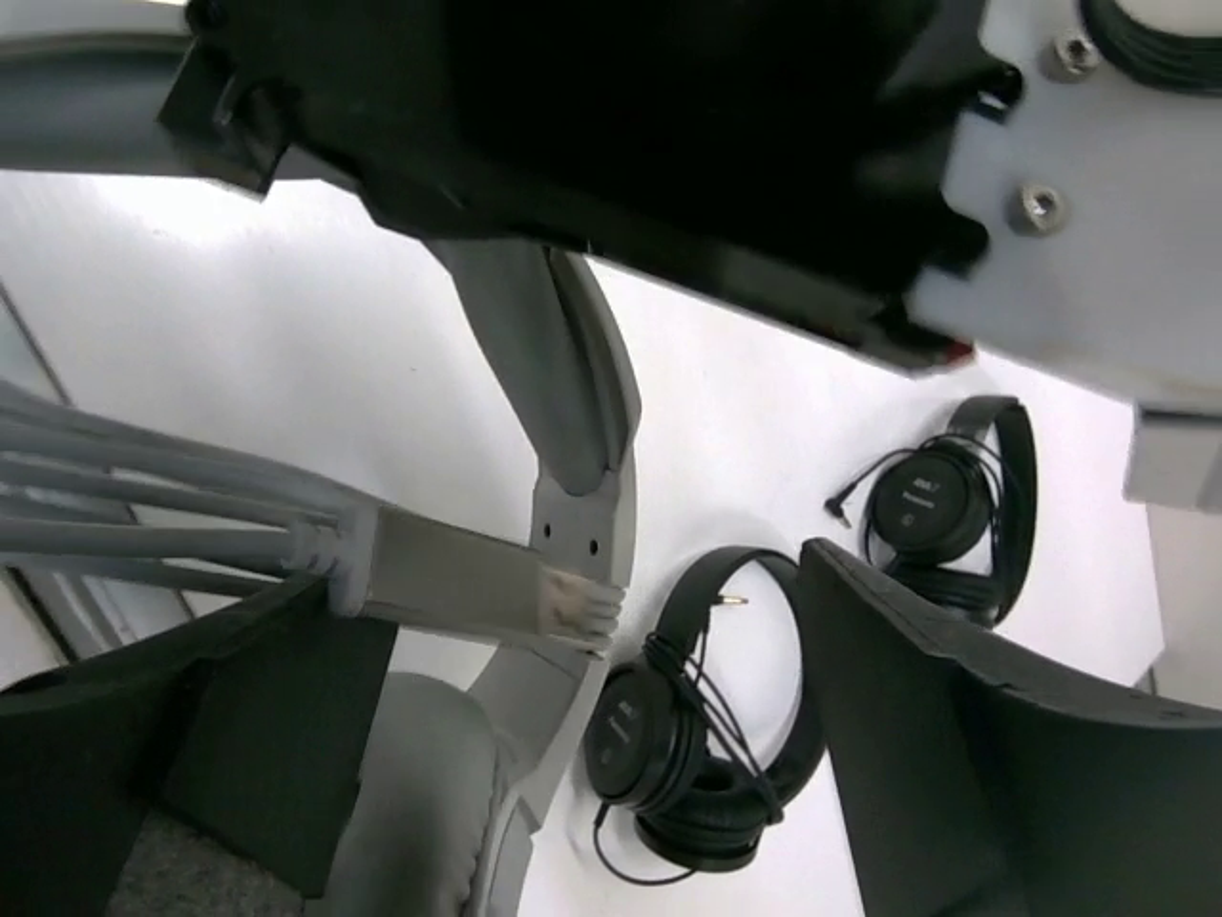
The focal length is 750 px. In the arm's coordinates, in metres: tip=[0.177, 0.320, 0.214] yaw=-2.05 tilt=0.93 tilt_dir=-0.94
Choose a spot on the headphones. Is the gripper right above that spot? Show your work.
Headphones: at (701, 807)
Where the gripper would land: (378, 468)
Error right in the picture ≈ 0.142 m
Error up in the picture ≈ -0.170 m
Picture right, in the arm's axes = (cos(yaw), sin(yaw)) = (cos(-2.05), sin(-2.05)) = (-0.461, -0.887)
Picture up, in the arm's axes = (-sin(yaw), cos(yaw)) = (0.887, -0.461)
Move = error right × picture right + error up × picture up = 0.142 × (-0.461, -0.887) + (-0.170) × (0.887, -0.461) = (-0.216, -0.048) m
New position = tip + move = (0.177, 0.320) + (-0.216, -0.048) = (-0.039, 0.272) m
Distance to move = √((-0.216)² + (-0.048)²) = 0.221 m
Lined up (within 0.02 m)? 0.221 ≥ 0.02, so no
